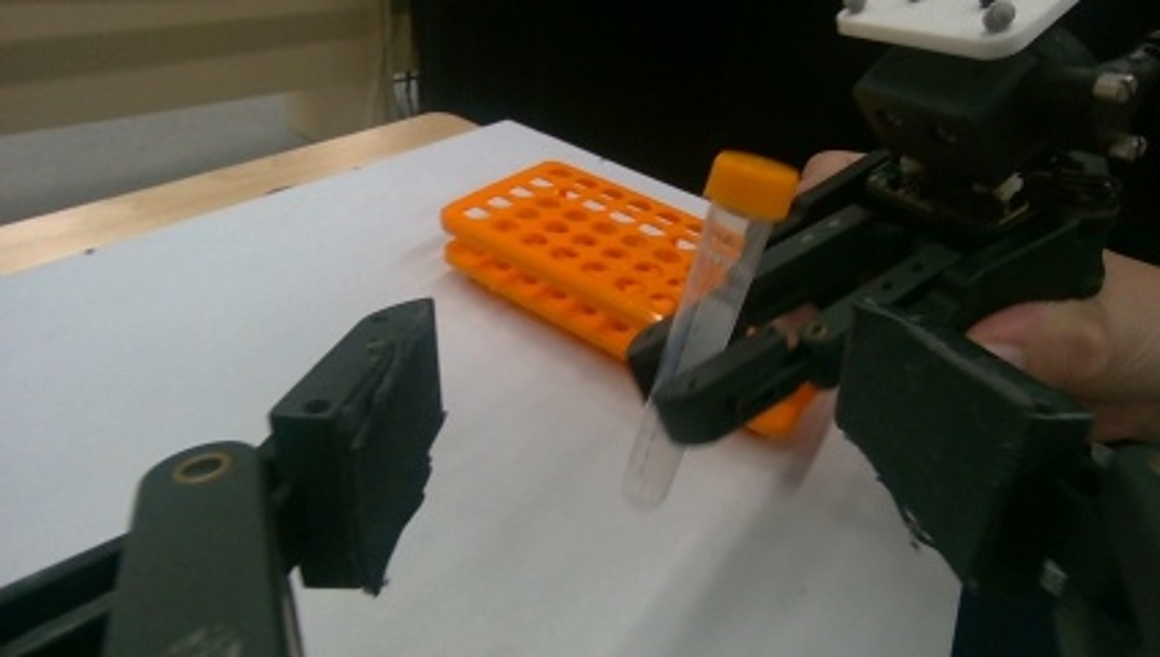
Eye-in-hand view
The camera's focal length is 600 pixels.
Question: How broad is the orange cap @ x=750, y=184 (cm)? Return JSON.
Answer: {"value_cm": 1.4}

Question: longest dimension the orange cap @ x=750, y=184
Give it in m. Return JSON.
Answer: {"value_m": 0.020}

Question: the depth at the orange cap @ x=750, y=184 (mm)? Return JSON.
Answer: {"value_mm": 139}

